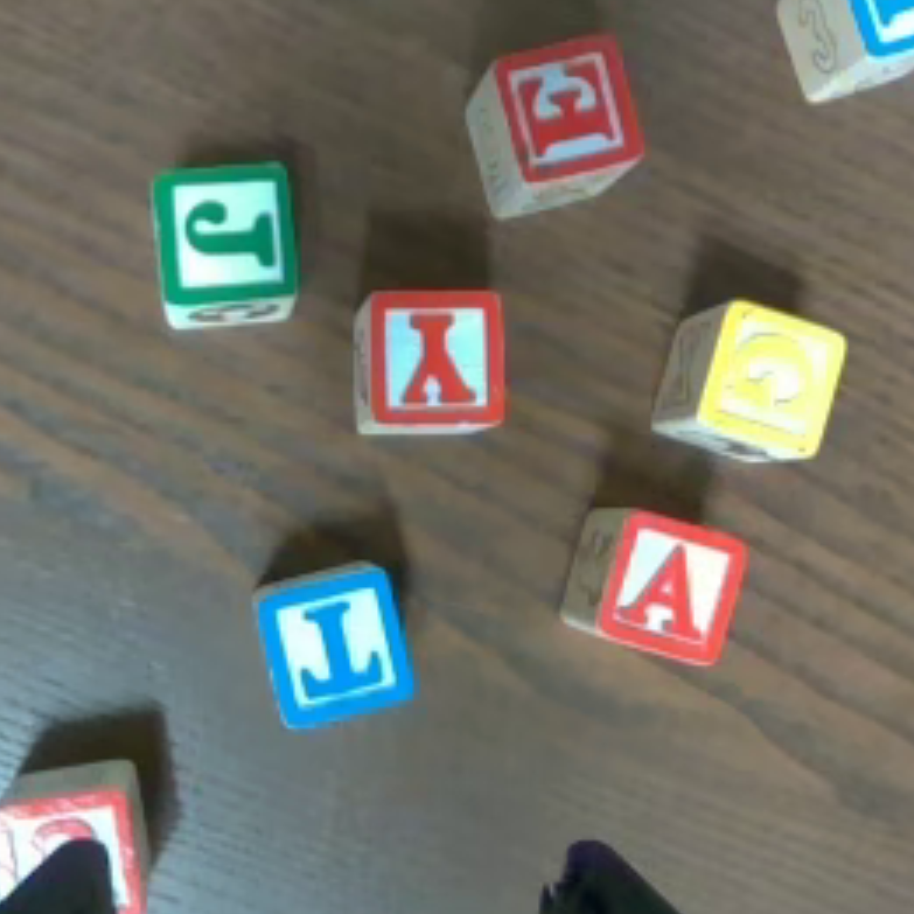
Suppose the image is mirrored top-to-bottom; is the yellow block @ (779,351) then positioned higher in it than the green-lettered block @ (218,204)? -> yes
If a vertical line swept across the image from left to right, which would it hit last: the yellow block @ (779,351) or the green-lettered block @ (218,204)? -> the yellow block
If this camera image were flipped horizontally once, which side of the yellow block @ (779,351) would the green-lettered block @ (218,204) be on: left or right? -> right
